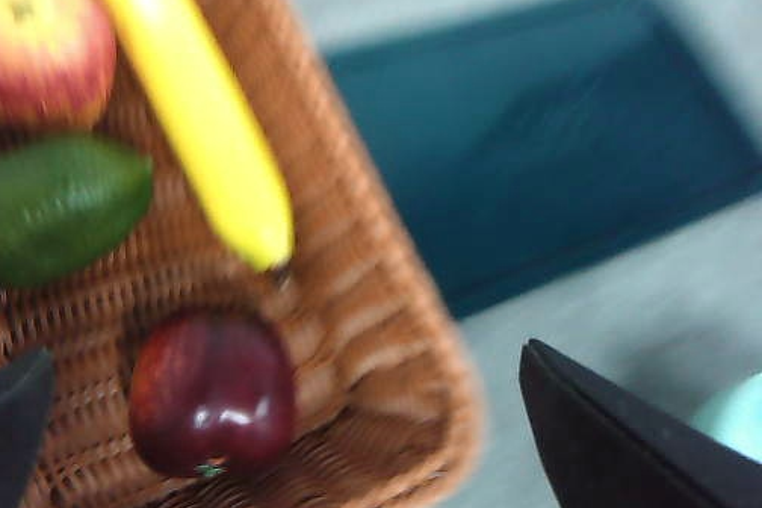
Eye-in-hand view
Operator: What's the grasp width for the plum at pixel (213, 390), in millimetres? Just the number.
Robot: 62
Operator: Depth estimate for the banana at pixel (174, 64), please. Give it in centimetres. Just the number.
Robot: 30.4
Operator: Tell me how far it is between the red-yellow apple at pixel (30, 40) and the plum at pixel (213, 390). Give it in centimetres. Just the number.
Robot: 15.3
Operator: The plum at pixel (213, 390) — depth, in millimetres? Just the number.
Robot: 243
